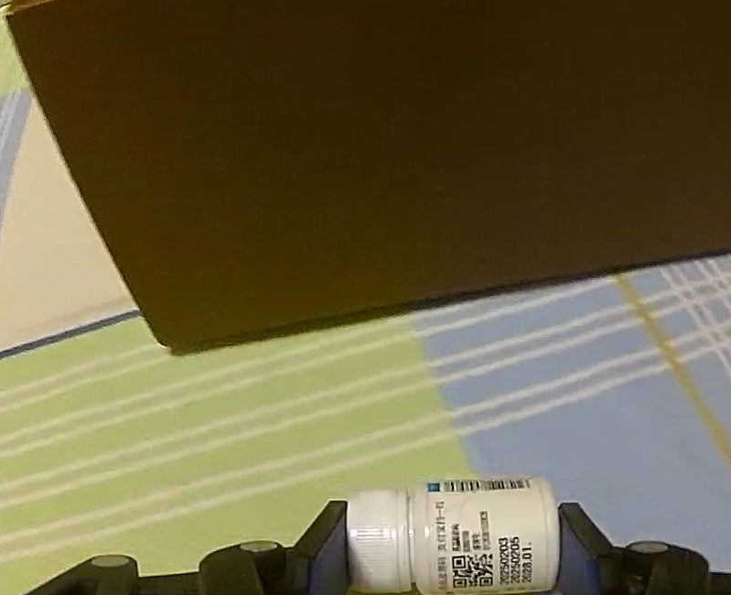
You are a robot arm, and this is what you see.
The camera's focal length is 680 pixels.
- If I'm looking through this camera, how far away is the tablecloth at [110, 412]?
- approx. 19.9 centimeters
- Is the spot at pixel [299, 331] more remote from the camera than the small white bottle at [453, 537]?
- yes
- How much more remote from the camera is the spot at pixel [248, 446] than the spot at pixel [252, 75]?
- approx. 5.0 centimeters
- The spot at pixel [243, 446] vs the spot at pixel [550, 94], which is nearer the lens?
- the spot at pixel [550, 94]
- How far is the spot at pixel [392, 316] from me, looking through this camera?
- approx. 21.2 centimeters
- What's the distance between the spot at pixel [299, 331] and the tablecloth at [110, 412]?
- approx. 6.5 centimeters
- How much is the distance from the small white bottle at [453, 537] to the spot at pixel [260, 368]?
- approx. 9.1 centimeters
